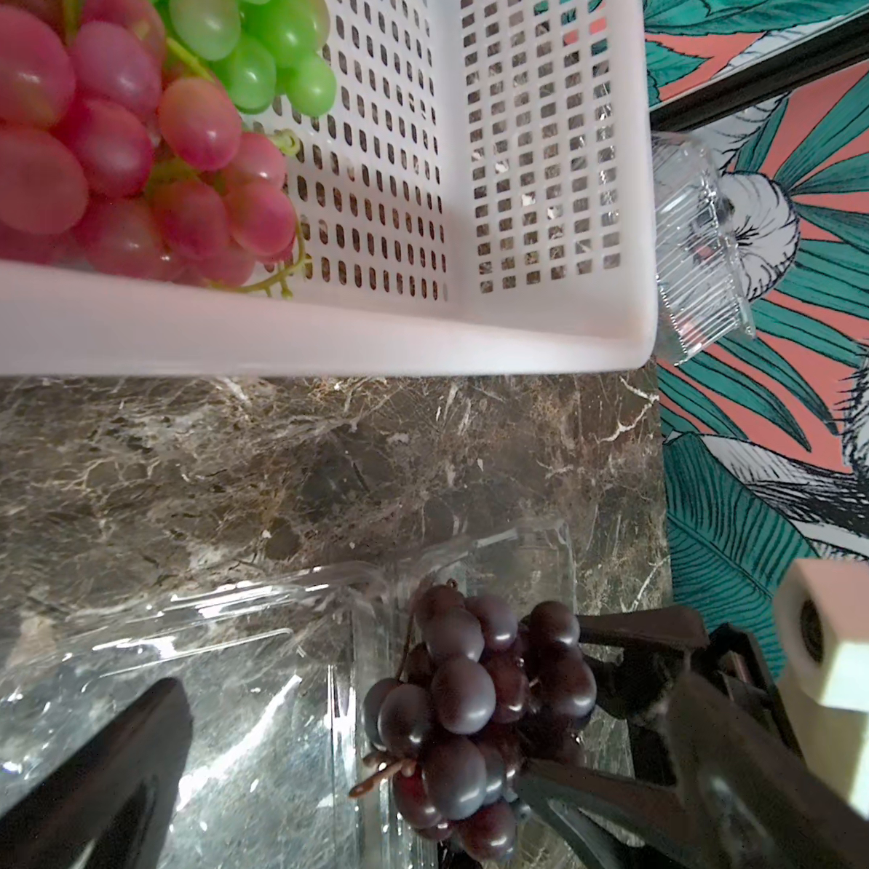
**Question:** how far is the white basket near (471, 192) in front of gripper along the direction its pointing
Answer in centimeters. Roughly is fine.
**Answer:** That'd be 25cm.

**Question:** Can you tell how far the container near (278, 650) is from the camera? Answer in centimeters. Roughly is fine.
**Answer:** Approximately 20cm.

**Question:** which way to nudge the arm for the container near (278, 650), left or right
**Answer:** Going by the photo, left.

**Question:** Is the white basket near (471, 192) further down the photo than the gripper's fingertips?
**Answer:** No.

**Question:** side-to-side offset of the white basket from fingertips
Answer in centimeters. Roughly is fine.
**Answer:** Best guess: 3cm right.

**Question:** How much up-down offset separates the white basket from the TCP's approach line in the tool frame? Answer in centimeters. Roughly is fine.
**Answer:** 7cm up relative to the gripper axis.

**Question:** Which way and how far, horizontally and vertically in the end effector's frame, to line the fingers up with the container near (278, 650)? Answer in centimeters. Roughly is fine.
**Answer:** It's 6cm left and 8cm down.

